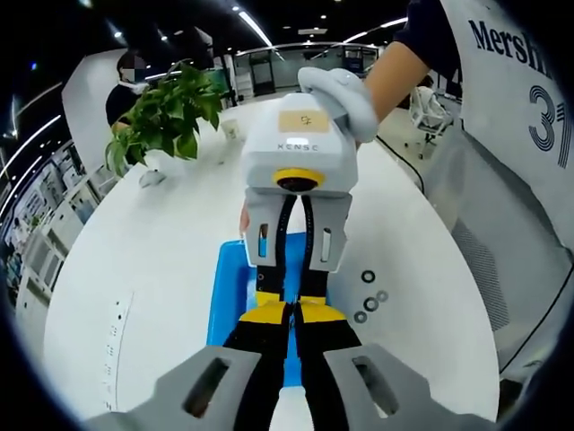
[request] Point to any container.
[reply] (223, 296)
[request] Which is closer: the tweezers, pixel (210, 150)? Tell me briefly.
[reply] I don't see any tweezers in this image.
